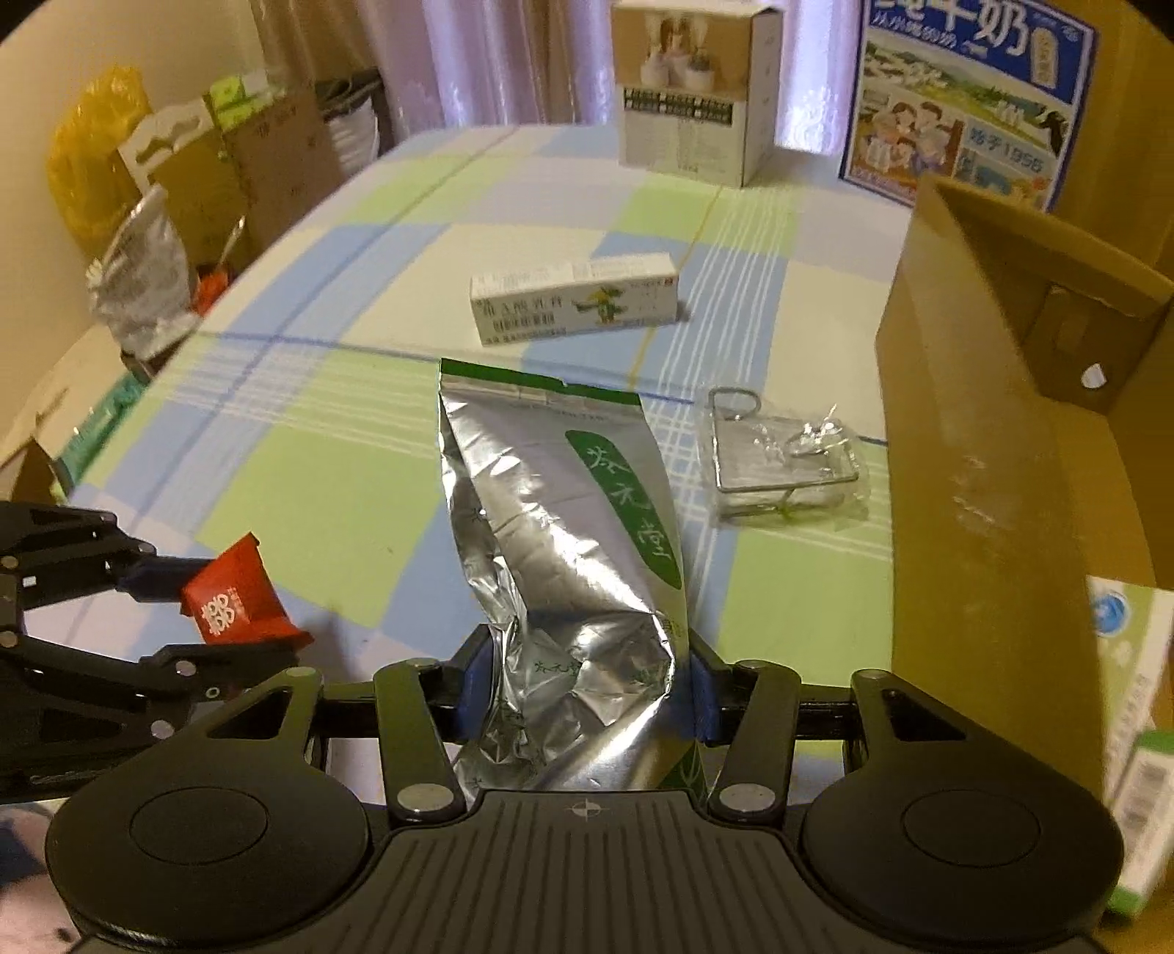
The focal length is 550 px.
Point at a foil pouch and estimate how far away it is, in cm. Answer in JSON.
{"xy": [556, 485], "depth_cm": 12.0}
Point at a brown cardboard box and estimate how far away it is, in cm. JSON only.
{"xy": [1021, 293], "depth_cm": 22.7}
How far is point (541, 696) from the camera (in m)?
0.100
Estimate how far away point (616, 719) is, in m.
0.095
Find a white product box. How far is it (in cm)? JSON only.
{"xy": [625, 289], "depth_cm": 29.8}
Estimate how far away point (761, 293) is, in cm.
33.7
